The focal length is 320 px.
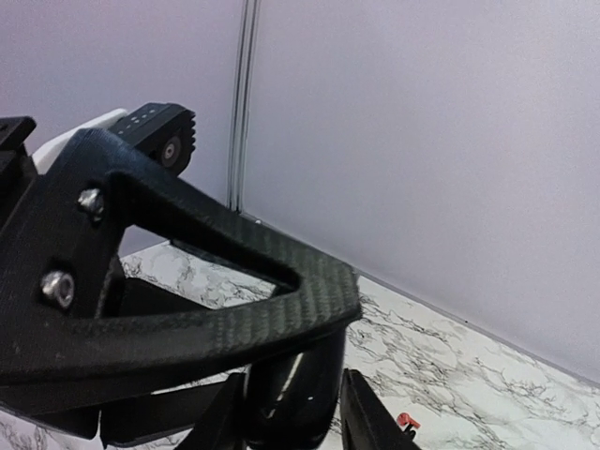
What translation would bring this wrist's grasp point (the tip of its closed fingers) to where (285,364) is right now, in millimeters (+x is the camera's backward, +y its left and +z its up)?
(29, 3, 22)

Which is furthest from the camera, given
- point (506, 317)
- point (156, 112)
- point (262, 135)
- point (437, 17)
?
point (262, 135)

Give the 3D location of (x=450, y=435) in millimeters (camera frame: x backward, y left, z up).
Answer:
(-322, -206, -275)

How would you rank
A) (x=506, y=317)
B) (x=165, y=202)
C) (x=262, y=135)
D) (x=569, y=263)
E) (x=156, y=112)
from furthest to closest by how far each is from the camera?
(x=262, y=135), (x=506, y=317), (x=569, y=263), (x=156, y=112), (x=165, y=202)

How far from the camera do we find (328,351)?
0.225ft

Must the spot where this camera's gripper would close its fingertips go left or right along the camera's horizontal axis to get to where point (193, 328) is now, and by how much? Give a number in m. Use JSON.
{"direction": "left", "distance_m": 0.018}

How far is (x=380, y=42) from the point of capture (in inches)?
20.73

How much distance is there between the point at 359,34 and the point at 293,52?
0.541ft

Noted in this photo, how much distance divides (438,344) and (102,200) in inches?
21.61

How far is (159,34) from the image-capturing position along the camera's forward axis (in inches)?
21.42

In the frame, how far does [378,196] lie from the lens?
619 millimetres

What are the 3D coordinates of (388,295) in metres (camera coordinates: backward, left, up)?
(-0.594, -0.186, -0.140)

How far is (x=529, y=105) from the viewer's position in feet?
1.294

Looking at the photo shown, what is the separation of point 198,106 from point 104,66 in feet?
0.823

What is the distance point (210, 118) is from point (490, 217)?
2.114ft

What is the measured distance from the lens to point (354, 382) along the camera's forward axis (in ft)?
0.275

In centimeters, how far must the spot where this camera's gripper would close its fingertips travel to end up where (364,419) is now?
3.1

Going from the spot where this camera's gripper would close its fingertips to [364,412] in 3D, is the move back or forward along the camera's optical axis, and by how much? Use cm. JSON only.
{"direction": "back", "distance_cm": 2.4}

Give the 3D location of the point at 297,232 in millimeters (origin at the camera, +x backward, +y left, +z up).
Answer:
(-777, -14, -21)

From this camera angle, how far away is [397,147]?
566mm

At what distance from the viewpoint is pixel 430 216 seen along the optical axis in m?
0.558

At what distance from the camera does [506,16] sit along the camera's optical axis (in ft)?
1.208

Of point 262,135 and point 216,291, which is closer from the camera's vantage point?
point 216,291

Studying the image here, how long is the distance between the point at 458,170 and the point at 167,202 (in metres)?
0.544

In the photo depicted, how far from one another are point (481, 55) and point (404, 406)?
54.8 cm

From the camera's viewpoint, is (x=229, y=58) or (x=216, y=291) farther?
(x=229, y=58)

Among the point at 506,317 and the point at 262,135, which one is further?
the point at 262,135
